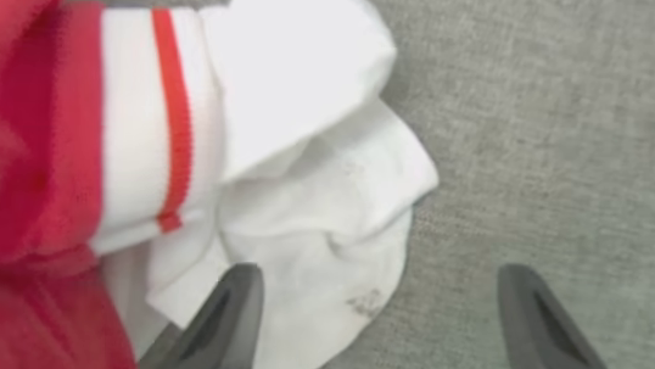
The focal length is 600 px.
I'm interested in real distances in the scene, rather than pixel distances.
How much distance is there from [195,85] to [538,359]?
0.067 meters

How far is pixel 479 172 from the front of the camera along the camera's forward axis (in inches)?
5.14

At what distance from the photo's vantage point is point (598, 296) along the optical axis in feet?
0.413

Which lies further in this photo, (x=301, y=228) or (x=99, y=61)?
(x=301, y=228)

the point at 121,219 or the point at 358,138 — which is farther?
the point at 358,138

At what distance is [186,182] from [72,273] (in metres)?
0.026

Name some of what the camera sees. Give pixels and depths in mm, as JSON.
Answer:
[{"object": "bunched white sleeve", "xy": [313, 118], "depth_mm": 104}]

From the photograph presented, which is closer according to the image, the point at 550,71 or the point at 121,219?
the point at 121,219

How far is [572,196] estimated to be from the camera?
129 millimetres

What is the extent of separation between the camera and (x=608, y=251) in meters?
0.127

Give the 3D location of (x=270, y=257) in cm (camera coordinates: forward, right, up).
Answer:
(12.3, -1.2, -1.5)

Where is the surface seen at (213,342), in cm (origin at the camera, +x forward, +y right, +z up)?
(8.7, -1.7, -2.3)

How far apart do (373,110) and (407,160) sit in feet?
0.041

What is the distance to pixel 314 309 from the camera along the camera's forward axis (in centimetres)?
12.6

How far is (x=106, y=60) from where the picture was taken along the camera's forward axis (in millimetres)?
97

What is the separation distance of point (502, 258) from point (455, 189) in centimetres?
1.8

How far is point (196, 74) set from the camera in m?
0.099

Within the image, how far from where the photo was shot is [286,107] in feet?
0.338
